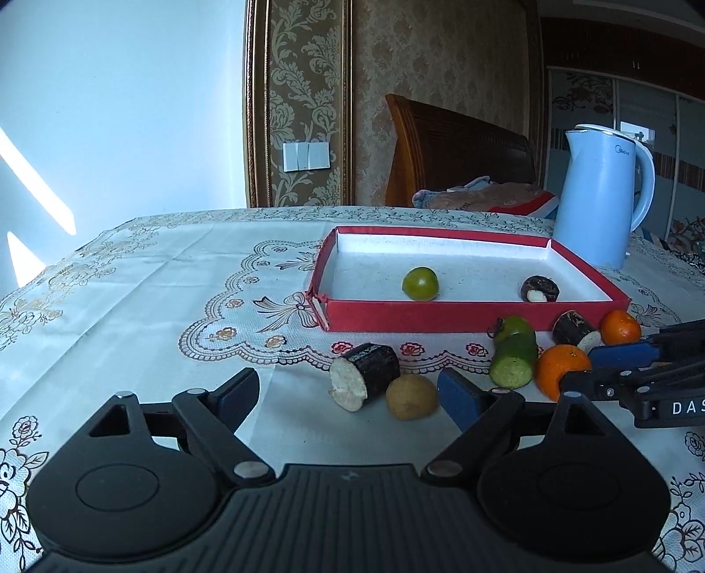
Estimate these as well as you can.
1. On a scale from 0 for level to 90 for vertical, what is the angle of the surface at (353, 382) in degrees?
77 degrees
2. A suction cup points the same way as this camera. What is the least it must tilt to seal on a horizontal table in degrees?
64 degrees
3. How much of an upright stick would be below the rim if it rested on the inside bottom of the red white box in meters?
0.03 meters
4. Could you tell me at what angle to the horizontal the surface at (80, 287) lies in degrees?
0 degrees
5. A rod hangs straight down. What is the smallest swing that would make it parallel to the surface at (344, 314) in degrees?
11 degrees
